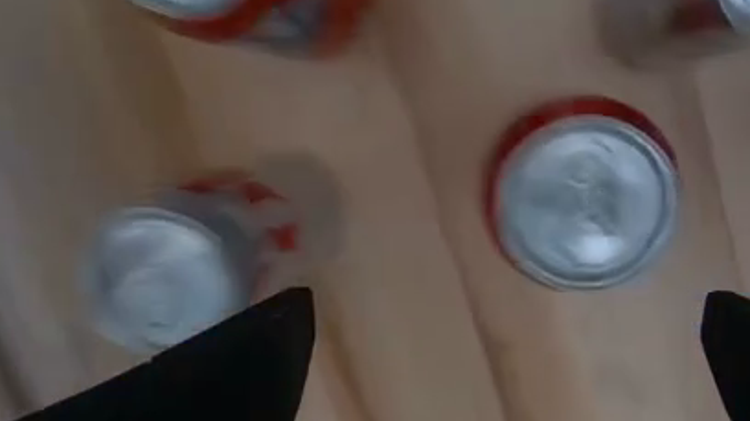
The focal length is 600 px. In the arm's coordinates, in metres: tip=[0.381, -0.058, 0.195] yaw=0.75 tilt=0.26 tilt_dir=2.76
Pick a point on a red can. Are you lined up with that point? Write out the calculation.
Red can: pixel (581, 197)
Going straight down, the gripper lands at: (521, 252)
Error right in the picture ≈ 0.019 m
Error up in the picture ≈ 0.017 m
Picture right, in the arm's axes = (cos(yaw), sin(yaw)) = (cos(0.75), sin(0.75)) = (0.732, 0.682)
Picture up, in the arm's axes = (-sin(yaw), cos(yaw)) = (-0.682, 0.732)
Move = error right × picture right + error up × picture up = 0.019 × (0.732, 0.682) + 0.017 × (-0.682, 0.732) = (0.002, 0.025) m
New position = tip + move = (0.381, -0.058) + (0.002, 0.025) = (0.383, -0.033) m
Length of the move = √(0.002² + 0.025²) = 0.025 m
Lined up (within 0.02 m)? 0.025 ≥ 0.02, so no
